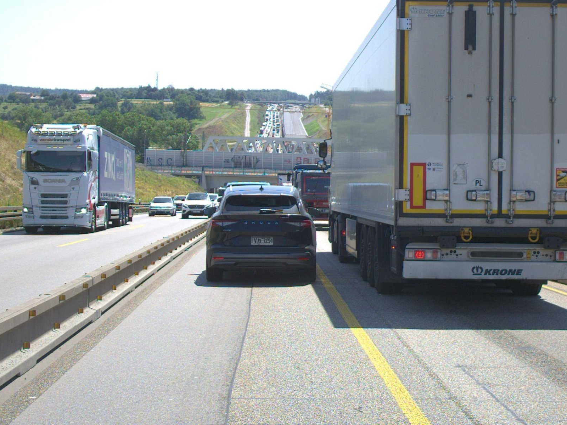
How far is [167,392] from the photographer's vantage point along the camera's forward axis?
921 centimetres

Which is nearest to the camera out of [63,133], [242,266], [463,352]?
[463,352]

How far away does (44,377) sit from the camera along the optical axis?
31.7ft

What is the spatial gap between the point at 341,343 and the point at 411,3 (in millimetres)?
4499

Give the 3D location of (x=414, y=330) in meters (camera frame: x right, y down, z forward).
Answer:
(1.42, 1.28, 13.22)

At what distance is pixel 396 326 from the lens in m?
13.6

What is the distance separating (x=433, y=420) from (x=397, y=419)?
0.25 metres

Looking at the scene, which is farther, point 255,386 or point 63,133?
point 63,133

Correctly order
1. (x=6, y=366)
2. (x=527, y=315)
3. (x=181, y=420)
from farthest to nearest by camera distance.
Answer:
(x=527, y=315), (x=6, y=366), (x=181, y=420)

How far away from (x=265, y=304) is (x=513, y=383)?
263 inches

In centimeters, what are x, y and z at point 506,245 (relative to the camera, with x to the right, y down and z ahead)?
(300, 44, 1632)

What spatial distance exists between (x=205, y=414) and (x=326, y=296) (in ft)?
30.1

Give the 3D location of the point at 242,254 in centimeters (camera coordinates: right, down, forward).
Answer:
(-63, 64, 1882)

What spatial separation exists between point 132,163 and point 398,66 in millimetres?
39735

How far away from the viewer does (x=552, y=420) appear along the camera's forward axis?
8114 mm

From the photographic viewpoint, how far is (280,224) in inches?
743

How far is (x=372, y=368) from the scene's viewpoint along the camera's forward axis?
407 inches

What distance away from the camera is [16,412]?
8.34m

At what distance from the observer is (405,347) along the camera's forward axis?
1179 cm

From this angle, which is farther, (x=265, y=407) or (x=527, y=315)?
(x=527, y=315)

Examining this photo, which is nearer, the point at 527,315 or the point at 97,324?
the point at 97,324

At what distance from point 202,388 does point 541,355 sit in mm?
3680

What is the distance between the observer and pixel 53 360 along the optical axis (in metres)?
10.7
